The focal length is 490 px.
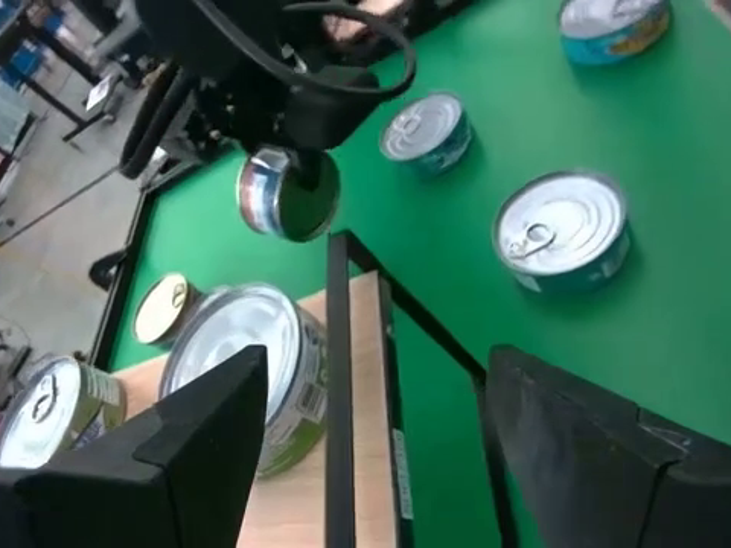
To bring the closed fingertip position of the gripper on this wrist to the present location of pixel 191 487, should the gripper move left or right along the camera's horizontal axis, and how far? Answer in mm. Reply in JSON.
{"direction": "left", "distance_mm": 26}

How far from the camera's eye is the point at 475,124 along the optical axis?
0.476 meters

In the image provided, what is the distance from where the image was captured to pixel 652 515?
0.061 metres

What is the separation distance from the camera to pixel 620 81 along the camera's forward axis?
41.2cm

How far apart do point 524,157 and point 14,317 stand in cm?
372.5

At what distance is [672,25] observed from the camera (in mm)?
412

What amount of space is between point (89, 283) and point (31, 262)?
3.644 ft

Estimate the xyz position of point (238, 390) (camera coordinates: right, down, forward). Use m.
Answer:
(-0.021, 0.019, 0.080)

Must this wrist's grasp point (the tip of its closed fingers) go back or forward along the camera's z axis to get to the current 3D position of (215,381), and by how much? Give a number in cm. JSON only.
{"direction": "back", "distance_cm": 2.8}

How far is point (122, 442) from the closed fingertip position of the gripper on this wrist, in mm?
60

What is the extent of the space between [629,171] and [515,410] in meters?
0.332

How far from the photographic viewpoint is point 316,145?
30.5cm

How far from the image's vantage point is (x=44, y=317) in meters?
2.899

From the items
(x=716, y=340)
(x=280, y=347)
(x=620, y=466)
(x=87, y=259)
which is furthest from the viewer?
(x=87, y=259)

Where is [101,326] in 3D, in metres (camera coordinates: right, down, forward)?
(-0.356, 0.071, 0.640)

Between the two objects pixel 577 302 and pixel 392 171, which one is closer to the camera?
pixel 577 302

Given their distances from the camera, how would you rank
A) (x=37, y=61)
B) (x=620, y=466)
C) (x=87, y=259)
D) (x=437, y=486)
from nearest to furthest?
(x=620, y=466) → (x=437, y=486) → (x=87, y=259) → (x=37, y=61)

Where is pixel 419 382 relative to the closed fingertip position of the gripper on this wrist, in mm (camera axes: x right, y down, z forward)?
(36, 60, 257)

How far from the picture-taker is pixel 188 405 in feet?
0.239

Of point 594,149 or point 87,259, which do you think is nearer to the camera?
point 594,149

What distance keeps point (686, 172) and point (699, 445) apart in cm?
33.9

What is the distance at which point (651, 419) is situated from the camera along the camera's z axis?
73 mm

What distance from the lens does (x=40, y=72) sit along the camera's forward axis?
4.551m

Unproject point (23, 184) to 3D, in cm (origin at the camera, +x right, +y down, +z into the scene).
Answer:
(-344.2, -89.7, 472.5)

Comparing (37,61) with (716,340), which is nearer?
(716,340)

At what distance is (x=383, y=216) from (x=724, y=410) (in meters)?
0.299

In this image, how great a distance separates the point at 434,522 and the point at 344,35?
58.1cm
